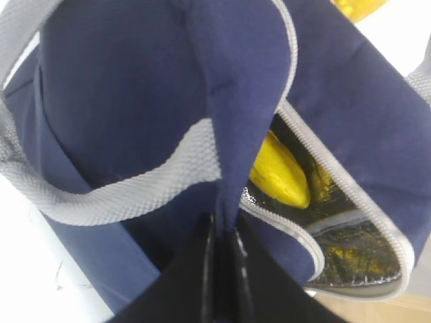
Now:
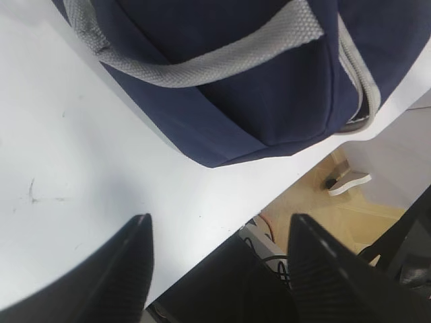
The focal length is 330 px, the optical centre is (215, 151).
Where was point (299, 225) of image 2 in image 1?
on the gripper
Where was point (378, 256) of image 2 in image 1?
out of view
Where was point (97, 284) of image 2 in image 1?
on the gripper
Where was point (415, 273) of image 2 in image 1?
out of view
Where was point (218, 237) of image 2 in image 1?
out of view
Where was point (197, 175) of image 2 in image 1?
hidden
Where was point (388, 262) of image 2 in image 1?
out of view
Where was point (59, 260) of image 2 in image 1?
out of view
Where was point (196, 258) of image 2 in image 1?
out of view
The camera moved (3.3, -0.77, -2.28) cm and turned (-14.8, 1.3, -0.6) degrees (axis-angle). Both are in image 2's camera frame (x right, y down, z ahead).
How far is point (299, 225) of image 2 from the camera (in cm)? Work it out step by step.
Same point in image 1: it moves with the camera, so can't triangulate
Depth by eye ≈ 10.6 cm
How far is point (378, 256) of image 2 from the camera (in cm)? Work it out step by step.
Same point in image 1: out of view, so can't triangulate
Depth by eye ≈ 54.0 cm
